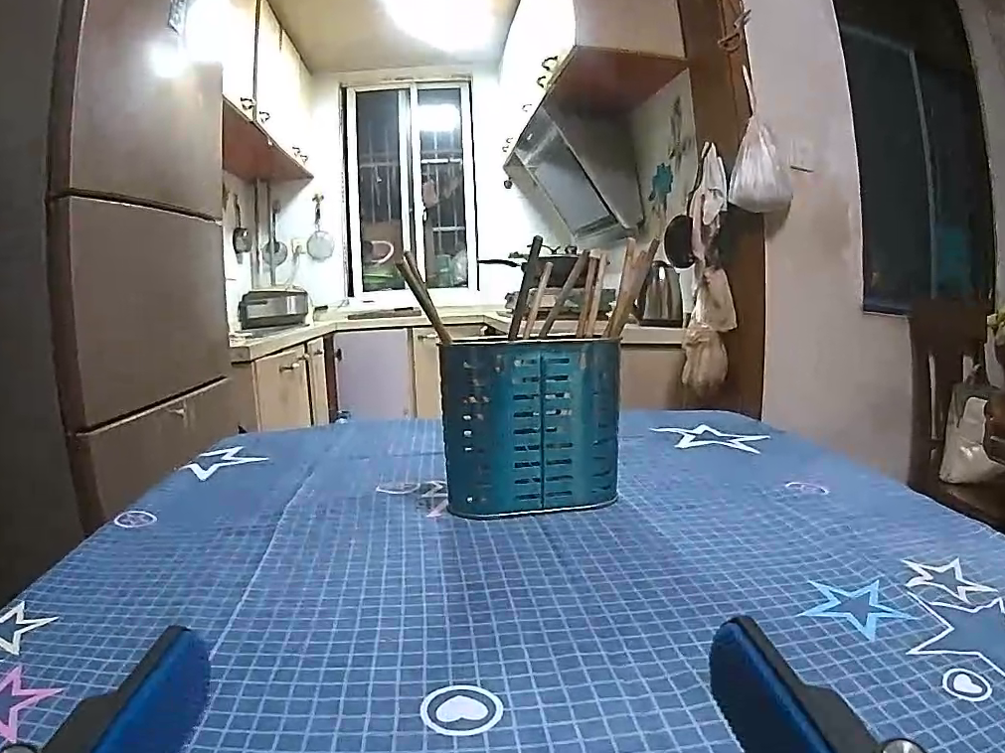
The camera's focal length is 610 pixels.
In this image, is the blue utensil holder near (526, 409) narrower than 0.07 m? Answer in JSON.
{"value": false}

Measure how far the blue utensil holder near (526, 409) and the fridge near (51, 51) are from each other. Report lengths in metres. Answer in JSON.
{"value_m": 0.895}

